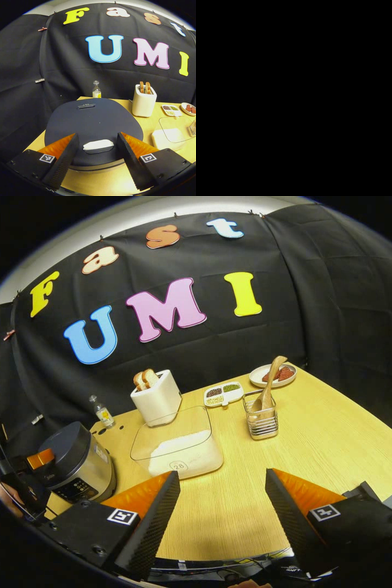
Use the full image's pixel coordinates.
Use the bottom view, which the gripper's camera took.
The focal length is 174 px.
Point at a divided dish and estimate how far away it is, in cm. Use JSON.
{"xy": [224, 393], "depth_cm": 68.6}
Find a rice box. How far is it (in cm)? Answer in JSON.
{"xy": [183, 452], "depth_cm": 32.3}
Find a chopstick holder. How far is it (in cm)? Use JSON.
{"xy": [261, 416], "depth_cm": 38.8}
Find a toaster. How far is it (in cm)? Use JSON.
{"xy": [156, 397], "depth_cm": 56.3}
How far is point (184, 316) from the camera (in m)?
0.751
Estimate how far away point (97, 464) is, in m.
0.316
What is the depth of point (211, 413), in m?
0.602
